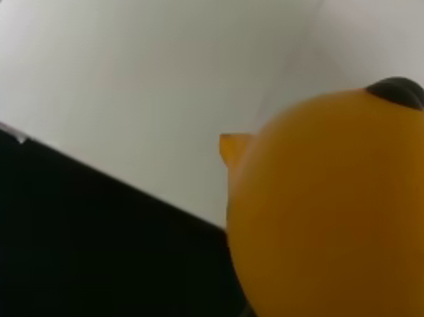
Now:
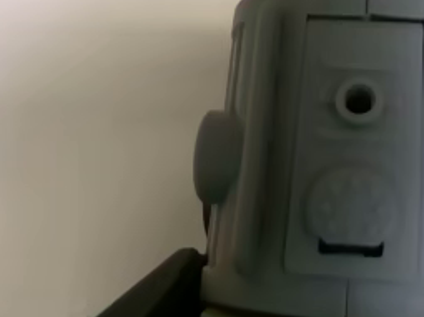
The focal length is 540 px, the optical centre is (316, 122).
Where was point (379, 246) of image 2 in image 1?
out of view
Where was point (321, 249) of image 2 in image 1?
moved
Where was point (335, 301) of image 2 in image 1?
moved
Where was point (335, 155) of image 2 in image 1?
out of view
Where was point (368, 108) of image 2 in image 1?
out of view
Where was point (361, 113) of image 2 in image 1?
out of view
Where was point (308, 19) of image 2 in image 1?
out of view
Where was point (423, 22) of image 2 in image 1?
out of view
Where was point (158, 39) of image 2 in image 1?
out of view
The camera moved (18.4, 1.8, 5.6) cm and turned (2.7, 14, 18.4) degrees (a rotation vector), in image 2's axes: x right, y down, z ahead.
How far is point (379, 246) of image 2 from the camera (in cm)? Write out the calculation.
Match in image 1: out of view, so can't triangulate
Estimated depth ≈ 7.7 cm
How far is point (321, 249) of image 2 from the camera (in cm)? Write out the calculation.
Match in image 1: it moved, so can't triangulate
Estimated depth ≈ 7.7 cm
